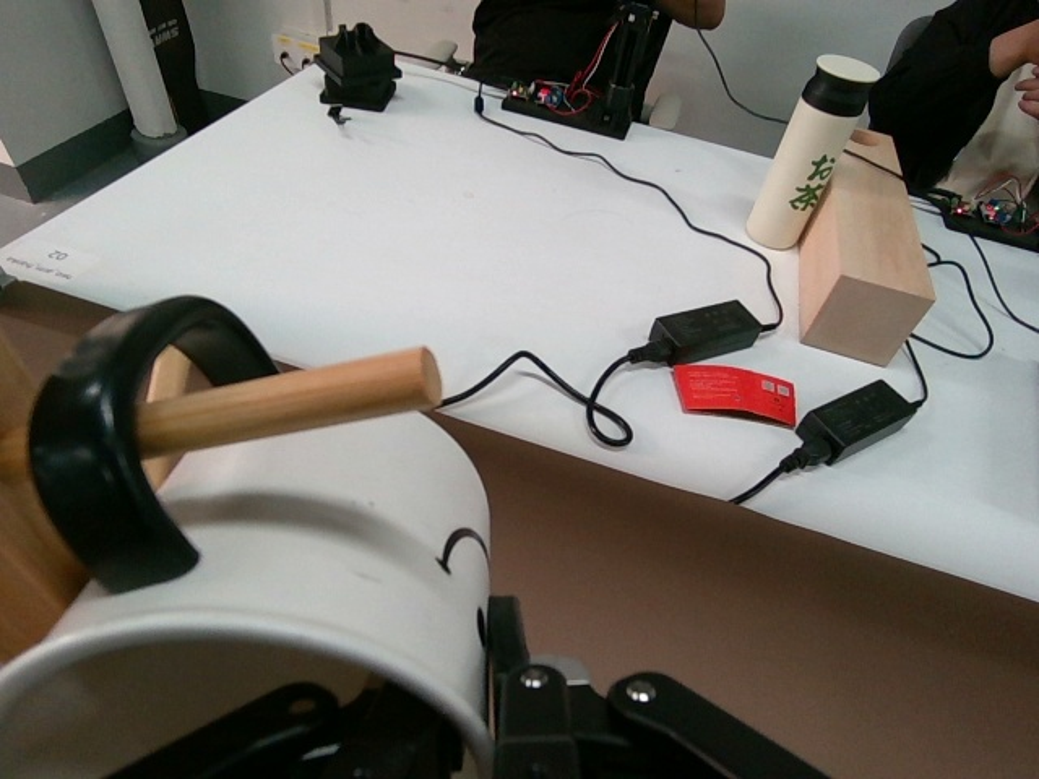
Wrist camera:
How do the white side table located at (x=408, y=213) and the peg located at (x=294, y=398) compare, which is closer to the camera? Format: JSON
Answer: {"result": "peg"}
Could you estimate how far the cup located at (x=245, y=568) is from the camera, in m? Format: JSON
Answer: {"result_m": 0.106}
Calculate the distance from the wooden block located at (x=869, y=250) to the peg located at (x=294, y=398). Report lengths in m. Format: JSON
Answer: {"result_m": 0.695}
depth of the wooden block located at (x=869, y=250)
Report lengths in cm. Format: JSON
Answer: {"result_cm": 64.9}
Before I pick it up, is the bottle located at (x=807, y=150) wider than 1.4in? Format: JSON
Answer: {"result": true}
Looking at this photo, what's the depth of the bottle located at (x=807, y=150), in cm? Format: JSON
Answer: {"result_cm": 71.7}
